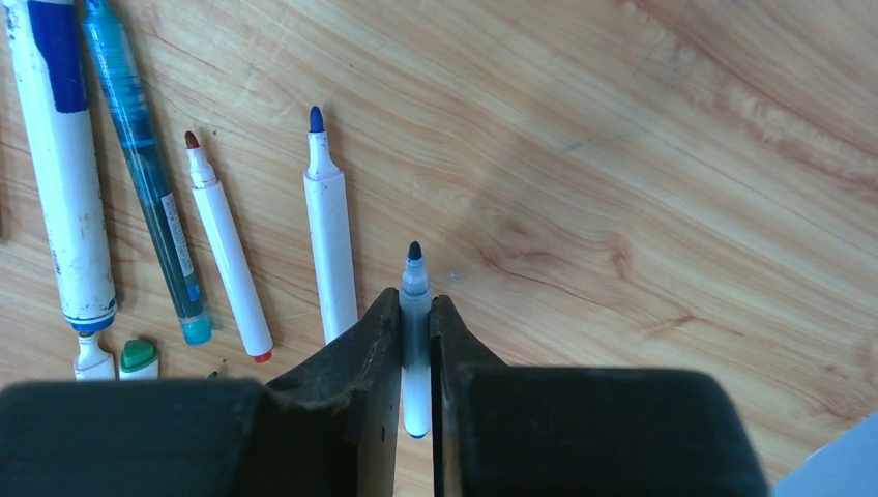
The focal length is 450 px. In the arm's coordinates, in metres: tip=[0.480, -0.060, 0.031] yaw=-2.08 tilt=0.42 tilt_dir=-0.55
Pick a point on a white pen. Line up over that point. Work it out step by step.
White pen: pixel (208, 192)
Going straight down, the gripper lands at: (417, 280)
Gap right in the picture ≈ -0.065 m
Gap up in the picture ≈ 0.036 m
Picture right, in the arm's axes = (cos(yaw), sin(yaw)) = (cos(-2.08), sin(-2.08)) = (-0.487, -0.873)
Picture up, in the arm's axes = (-sin(yaw), cos(yaw)) = (0.873, -0.487)
Move = gap right × picture right + gap up × picture up = -0.065 × (-0.487, -0.873) + 0.036 × (0.873, -0.487) = (0.063, 0.039) m
Target = tip + move = (0.480, -0.060) + (0.063, 0.039) = (0.543, -0.021) m
Distance to move = √(0.063² + 0.039²) = 0.074 m
Lined up to begin with (within 0.02 m)? 0.074 ≥ 0.02, so no
